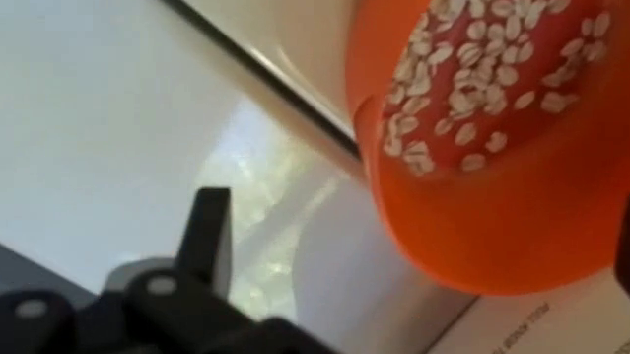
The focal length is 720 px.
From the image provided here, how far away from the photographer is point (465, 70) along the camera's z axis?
22.3 cm

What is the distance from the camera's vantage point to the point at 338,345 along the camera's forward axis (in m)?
0.269

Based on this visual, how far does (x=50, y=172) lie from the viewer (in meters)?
0.201

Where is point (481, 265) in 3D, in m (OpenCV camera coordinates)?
(0.049, 0.026, 0.218)

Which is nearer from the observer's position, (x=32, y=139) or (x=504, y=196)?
(x=32, y=139)

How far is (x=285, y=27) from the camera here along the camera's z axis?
20.3cm

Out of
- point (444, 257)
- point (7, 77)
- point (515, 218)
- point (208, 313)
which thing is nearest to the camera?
point (208, 313)

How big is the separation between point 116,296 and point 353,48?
0.361 ft

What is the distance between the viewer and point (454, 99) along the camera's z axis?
0.742 feet

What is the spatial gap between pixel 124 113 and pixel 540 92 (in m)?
0.133

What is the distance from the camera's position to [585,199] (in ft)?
0.772

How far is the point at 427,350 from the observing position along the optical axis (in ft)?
0.938

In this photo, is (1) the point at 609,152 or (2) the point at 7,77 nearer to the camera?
(2) the point at 7,77

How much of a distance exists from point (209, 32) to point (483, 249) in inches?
4.15

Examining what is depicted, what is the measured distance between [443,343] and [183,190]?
4.79 inches

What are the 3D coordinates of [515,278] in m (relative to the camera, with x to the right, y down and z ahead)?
(0.059, 0.030, 0.217)

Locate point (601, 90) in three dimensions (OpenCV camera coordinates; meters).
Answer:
(0.095, -0.029, 0.242)

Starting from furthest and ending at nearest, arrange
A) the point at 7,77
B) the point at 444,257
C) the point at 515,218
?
1. the point at 515,218
2. the point at 444,257
3. the point at 7,77

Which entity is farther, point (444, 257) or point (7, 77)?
point (444, 257)

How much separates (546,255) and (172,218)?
0.377 feet

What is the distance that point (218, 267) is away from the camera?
130 millimetres

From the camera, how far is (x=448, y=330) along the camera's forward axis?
281 millimetres

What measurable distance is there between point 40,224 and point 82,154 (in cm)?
2.5
